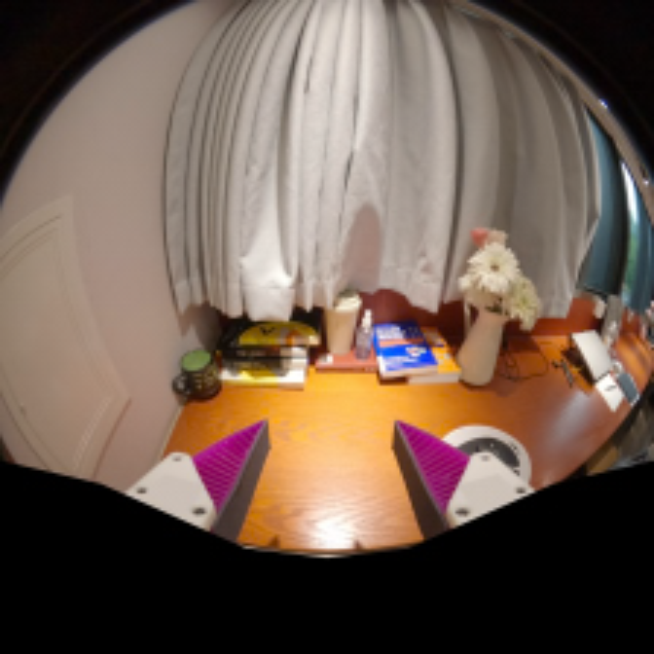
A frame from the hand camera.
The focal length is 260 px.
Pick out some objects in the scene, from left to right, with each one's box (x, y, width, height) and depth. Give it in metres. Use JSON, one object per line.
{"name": "green mug", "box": [172, 350, 50, 50], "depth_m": 0.506}
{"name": "red book", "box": [315, 347, 62, 27], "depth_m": 0.650}
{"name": "beige cup", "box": [324, 292, 38, 64], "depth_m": 0.620}
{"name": "clear plastic bottle", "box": [356, 309, 18, 50], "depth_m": 0.620}
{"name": "blue book", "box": [374, 321, 64, 59], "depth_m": 0.653}
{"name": "white flower vase", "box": [455, 309, 53, 76], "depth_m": 0.576}
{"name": "white flower", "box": [467, 242, 53, 53], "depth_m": 0.429}
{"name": "black cable", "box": [496, 339, 53, 43], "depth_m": 0.650}
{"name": "white flower", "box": [505, 274, 35, 56], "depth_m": 0.432}

